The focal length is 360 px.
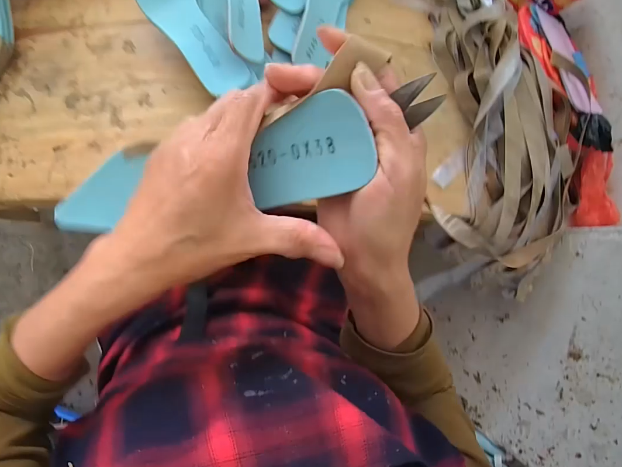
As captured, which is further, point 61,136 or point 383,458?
point 61,136

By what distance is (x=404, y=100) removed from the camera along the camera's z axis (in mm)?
190

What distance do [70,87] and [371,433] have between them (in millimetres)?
456

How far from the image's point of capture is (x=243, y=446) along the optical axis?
168 millimetres

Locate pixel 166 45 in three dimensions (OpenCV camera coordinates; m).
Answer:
(-0.160, -0.236, 0.374)

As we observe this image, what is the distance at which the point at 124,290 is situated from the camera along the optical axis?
6.76 inches

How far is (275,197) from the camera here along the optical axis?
0.219 metres

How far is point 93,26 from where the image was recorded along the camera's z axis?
341mm

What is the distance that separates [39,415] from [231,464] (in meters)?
0.157

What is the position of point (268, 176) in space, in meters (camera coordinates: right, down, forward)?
(-0.025, -0.034, 0.215)

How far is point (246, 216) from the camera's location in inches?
7.55

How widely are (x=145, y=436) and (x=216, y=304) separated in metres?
0.256

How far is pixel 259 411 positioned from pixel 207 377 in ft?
0.155

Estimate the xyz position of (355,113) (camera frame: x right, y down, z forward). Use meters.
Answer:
(0.026, -0.060, 0.179)

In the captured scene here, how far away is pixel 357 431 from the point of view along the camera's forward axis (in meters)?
0.177

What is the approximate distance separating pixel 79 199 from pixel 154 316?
0.651 ft

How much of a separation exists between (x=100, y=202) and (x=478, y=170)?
46.6 cm

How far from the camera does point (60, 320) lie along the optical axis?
0.168m

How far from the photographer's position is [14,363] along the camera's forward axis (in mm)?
169

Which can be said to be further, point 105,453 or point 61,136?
point 61,136
